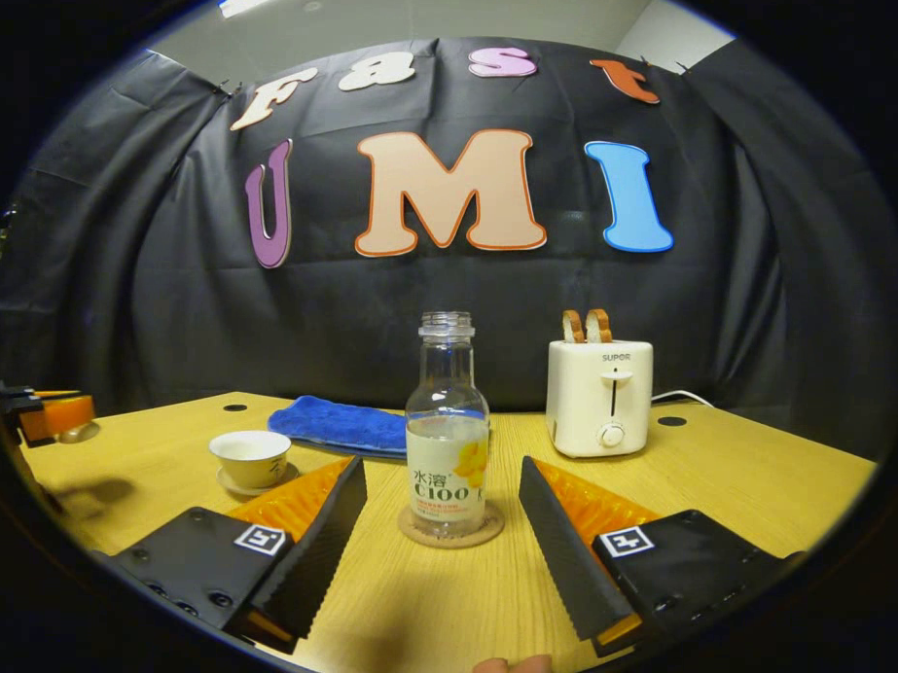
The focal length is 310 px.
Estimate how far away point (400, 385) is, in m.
0.657
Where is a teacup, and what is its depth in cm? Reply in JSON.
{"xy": [252, 450], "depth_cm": 27.0}
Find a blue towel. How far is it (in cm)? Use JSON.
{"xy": [365, 431], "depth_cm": 41.1}
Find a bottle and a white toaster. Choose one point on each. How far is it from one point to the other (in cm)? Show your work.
Bottle: pixel (447, 407), depth ≈ 21.8 cm
White toaster: pixel (598, 402), depth ≈ 35.9 cm
Difference in the image plane ≈ 19.7 cm
Depth difference = 35.9 - 21.8 = 14.1 cm
Total distance = √(difference in the image plane² + depth difference²) = √(19.7² + 14.1²) = 24.2 cm
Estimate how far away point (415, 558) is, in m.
0.188
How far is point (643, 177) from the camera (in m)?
0.535
